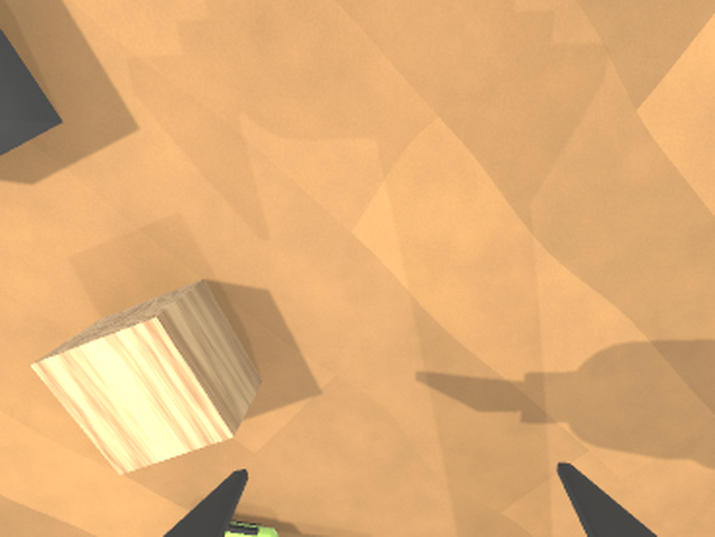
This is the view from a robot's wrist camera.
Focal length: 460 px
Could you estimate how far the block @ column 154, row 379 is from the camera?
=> approximately 0.166 m
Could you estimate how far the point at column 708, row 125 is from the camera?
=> approximately 0.169 m
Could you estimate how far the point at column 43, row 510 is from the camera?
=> approximately 0.244 m
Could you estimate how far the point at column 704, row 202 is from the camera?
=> approximately 0.176 m
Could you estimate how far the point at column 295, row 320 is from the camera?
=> approximately 0.203 m
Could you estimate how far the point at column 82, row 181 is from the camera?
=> approximately 0.193 m
